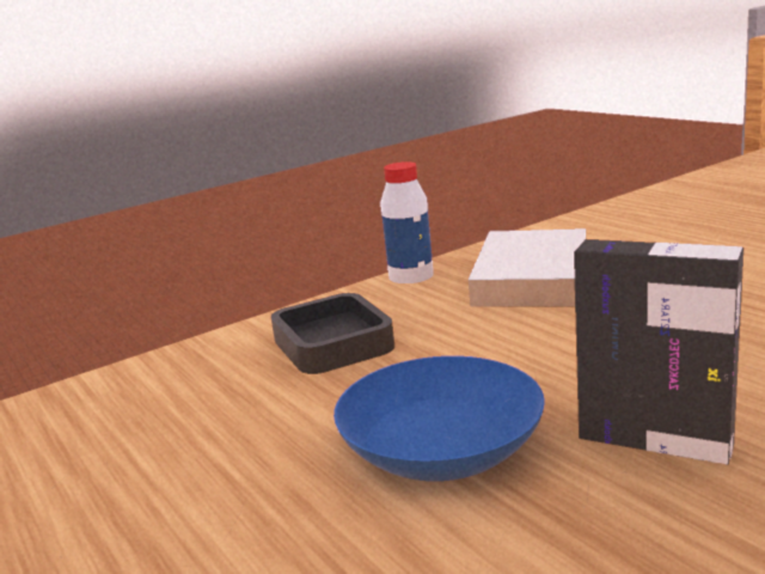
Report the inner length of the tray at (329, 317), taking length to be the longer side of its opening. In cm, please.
7.9 cm
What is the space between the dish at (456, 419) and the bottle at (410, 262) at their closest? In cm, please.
21.8 cm
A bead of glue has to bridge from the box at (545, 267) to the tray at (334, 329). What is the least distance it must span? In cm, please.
8.5 cm
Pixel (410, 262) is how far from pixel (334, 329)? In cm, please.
12.8 cm
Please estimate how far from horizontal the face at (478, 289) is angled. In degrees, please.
90 deg
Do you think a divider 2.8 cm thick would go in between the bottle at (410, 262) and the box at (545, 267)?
Yes
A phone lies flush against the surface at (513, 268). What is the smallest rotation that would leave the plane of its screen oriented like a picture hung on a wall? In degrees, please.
90 deg
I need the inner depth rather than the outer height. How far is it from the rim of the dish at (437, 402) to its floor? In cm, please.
2.3 cm
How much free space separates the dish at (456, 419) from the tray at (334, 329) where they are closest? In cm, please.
6.9 cm
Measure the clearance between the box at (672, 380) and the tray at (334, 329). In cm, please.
17.8 cm
